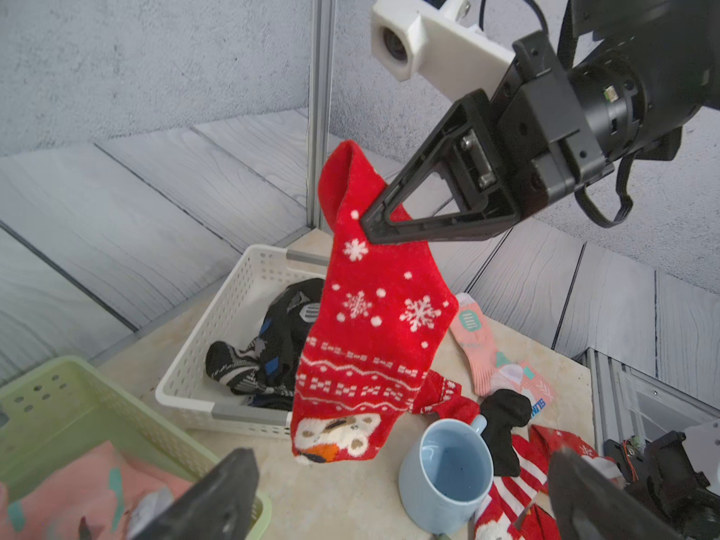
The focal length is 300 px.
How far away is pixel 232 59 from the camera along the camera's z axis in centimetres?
50.3

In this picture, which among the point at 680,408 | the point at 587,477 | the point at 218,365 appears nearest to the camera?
the point at 587,477

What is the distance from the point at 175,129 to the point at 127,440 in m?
0.38

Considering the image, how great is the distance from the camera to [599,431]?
18.42 inches

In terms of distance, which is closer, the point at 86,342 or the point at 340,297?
the point at 340,297

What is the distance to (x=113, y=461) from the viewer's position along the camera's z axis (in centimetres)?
30.6

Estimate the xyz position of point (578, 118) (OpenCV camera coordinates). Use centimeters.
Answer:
(8.9, -5.8, 11.6)

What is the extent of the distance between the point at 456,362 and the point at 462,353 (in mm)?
25

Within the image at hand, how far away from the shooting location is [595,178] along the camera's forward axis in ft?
0.40

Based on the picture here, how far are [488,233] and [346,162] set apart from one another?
86 millimetres

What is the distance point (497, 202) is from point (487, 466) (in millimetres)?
318

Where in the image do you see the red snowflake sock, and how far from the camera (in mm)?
[371, 337], 198 mm

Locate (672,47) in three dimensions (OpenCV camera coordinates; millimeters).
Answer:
(158, -106, 141)

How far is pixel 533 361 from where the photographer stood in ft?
1.85

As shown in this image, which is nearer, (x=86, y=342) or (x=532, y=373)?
(x=86, y=342)

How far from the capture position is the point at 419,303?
18.9cm

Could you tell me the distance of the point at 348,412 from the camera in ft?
0.74

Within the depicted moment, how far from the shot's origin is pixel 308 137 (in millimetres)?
704
